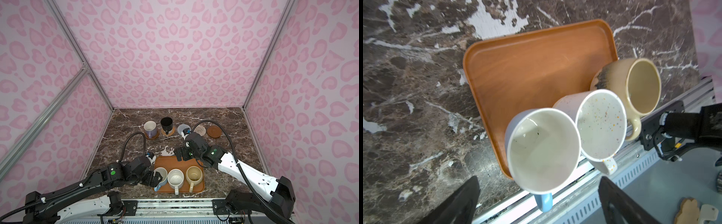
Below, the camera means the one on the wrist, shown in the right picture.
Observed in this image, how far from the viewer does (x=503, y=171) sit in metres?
0.205

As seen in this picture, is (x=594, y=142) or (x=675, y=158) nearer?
(x=594, y=142)

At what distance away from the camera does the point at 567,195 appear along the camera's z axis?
0.262 meters

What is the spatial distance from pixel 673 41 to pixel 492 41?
51.9 centimetres

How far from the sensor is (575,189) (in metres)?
0.270

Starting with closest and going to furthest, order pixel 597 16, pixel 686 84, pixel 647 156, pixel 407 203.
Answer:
pixel 407 203 → pixel 597 16 → pixel 647 156 → pixel 686 84

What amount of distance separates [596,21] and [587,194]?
0.350 m

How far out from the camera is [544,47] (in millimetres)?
237

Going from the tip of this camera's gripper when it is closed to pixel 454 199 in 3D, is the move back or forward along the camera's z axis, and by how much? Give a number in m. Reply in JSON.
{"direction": "back", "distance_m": 0.023}

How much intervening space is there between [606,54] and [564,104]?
18.7 cm

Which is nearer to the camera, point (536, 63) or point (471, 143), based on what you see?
point (471, 143)

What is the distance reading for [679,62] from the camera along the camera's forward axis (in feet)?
1.270

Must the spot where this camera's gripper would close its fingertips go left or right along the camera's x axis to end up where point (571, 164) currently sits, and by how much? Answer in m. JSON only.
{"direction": "right", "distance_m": 0.040}

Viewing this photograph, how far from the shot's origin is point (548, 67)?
0.241 m

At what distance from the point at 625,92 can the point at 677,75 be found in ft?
1.212

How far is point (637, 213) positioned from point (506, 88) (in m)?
0.204

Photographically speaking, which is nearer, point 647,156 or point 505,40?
point 505,40

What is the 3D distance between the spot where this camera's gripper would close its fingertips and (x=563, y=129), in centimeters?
7.9

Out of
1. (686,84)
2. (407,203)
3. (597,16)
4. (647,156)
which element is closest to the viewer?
(407,203)

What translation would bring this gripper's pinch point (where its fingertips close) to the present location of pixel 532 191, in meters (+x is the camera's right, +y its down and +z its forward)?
(-0.005, 0.023, 0.029)

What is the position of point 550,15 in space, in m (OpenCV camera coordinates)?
(0.026, -0.176, 0.244)

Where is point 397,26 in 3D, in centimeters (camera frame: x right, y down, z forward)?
(-19.1, -10.9, 17.1)

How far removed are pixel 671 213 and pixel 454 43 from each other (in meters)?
0.696

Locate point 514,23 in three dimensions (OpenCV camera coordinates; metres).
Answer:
(-0.041, -0.145, 0.222)

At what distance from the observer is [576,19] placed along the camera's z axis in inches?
10.33

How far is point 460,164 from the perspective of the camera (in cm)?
19.9

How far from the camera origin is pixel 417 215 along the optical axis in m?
0.182
